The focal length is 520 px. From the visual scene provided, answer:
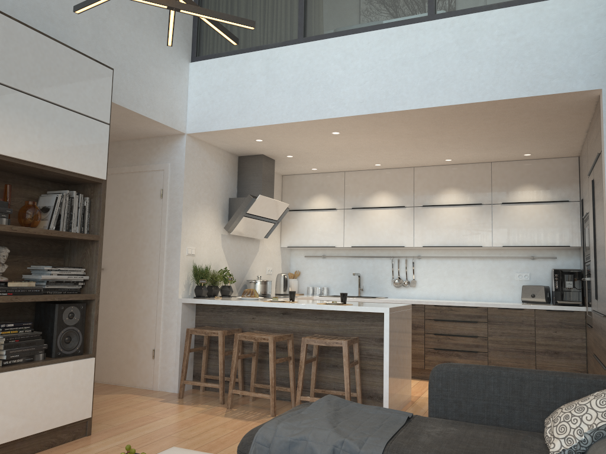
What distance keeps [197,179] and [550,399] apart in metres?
3.71

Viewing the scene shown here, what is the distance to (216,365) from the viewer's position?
485cm

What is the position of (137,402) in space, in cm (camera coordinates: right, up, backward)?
(-137, -146, -434)

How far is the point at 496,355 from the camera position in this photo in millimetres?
5365

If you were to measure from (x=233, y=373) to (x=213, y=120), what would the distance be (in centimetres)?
228

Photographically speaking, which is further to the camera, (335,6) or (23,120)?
(335,6)

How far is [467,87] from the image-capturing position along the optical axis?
3956 millimetres

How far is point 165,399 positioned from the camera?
4471 mm

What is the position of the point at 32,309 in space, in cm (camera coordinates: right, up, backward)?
(-176, -54, -341)

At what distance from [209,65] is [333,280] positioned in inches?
124

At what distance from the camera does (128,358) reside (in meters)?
4.99

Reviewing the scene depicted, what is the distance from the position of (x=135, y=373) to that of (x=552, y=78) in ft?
14.1

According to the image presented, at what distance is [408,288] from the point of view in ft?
20.9

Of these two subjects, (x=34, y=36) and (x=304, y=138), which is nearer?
(x=34, y=36)

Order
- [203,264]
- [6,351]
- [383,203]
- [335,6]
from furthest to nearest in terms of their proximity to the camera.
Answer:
[383,203] > [203,264] > [335,6] > [6,351]

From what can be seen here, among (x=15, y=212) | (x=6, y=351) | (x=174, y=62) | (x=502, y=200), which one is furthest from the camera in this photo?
(x=502, y=200)

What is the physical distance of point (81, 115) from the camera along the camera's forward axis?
3395 millimetres

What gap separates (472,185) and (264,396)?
3367 mm

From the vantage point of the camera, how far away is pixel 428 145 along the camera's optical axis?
520cm

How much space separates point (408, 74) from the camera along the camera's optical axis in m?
4.16

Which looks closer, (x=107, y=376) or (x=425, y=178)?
(x=107, y=376)

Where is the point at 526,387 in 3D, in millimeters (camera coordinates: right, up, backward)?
(1029, -740, -2418)

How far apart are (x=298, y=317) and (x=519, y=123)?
2501 millimetres
